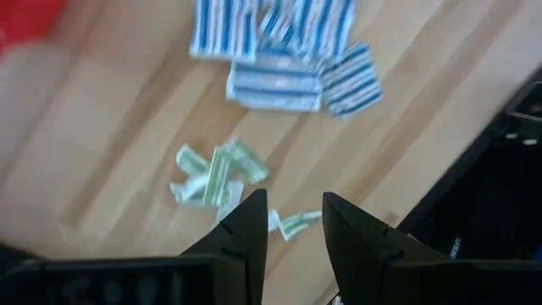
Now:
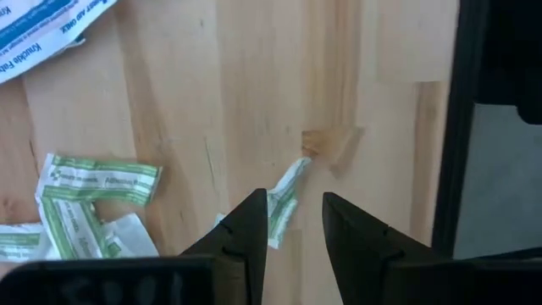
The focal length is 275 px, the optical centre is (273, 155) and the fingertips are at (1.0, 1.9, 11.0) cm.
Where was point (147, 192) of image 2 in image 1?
[257, 180]
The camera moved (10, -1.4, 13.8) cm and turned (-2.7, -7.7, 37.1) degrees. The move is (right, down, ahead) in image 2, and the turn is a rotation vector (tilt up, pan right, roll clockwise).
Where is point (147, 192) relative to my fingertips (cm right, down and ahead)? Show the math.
Same point in image 1: (257, 180)
Lens distortion: small
Without the rotation = (257, 180) rotated by (2.7, 7.7, -37.1) degrees = (306, 161)
Parallax in x = 306 − 147 = 159 px
Pixels from centre = 306 − 273 = 33 px
Depth = (focal length × move right − pixels from centre × move ahead) ÷ parallax = (275 × 10 − 33 × 13.8) ÷ 159 = (2750 − 455.4) ÷ 159 = 2294.6 ÷ 159 = 14.4 cm
Right of the camera = (x − centre x) × depth ÷ focal length = (147 − 273) × 14.4 ÷ 275 = -6.6 cm
Down from the camera = (y − centre y) × depth ÷ focal length = (192 − 155) × 14.4 ÷ 275 = 1.9 cm
Offset = (right, down, depth) − fingertips = (-6.6, 1.9, 14.4) − (1.0, 1.9, 11.0) = (-7.6, 0.0, 3.4) cm
Between the fingers? no
